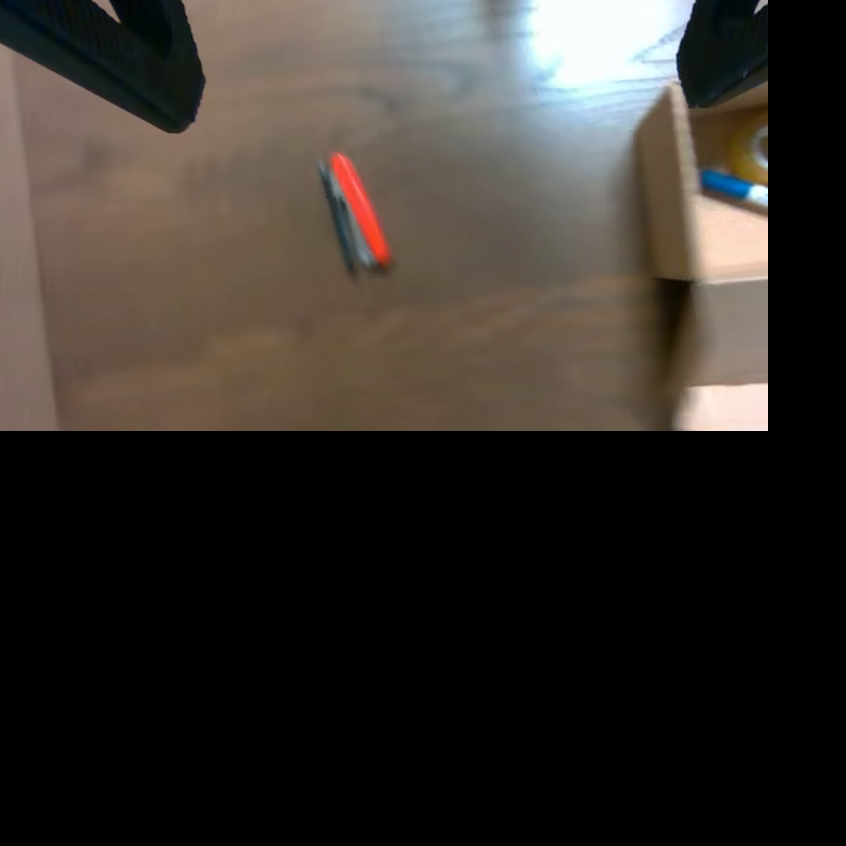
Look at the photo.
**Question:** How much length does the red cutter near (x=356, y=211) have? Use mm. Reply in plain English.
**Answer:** Measured end to end, the red cutter near (x=356, y=211) is approximately 117 millimetres.

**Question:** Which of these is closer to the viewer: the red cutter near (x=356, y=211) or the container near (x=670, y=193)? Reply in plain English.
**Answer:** Of the red cutter near (x=356, y=211) and the container near (x=670, y=193), the one in front from the camera's view is the container.

